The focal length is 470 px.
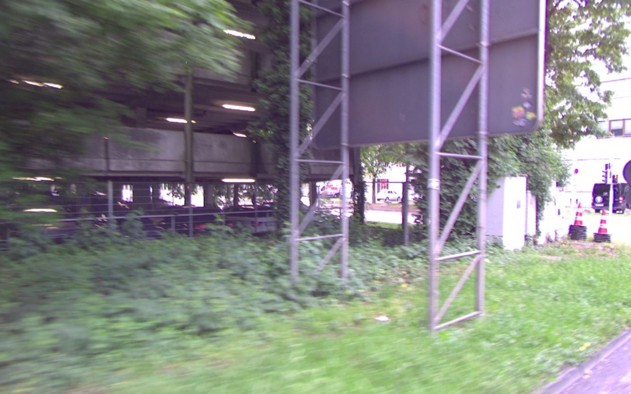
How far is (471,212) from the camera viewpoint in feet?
35.8

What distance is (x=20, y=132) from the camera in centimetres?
404

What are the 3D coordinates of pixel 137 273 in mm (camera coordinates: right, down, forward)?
(-2894, 1199, 7401)

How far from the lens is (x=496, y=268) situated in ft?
26.9

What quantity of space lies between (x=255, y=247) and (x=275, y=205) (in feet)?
8.09

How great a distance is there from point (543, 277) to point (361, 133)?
11.9ft

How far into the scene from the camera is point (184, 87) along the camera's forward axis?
5.35 m

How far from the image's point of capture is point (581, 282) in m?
7.14

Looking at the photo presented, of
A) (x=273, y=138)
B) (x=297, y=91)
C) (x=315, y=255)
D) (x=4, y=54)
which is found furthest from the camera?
(x=273, y=138)

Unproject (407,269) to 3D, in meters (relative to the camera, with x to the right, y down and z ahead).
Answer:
(1.52, 1.18, 8.11)

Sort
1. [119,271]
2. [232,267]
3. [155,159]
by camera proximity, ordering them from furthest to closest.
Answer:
[155,159], [232,267], [119,271]

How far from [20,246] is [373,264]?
812 cm

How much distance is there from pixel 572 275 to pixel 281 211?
6.72 metres

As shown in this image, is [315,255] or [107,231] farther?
[107,231]

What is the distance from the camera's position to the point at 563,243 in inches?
522

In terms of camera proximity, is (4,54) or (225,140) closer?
(4,54)

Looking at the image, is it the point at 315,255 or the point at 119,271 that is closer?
the point at 119,271

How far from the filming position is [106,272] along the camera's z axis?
7.60 metres

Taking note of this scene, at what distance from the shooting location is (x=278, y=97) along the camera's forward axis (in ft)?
38.4

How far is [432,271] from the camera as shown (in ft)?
26.5

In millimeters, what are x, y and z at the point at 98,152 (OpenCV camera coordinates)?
(-5912, -1164, 12272)

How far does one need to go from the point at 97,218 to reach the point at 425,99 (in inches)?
382

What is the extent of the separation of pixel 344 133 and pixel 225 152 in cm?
897
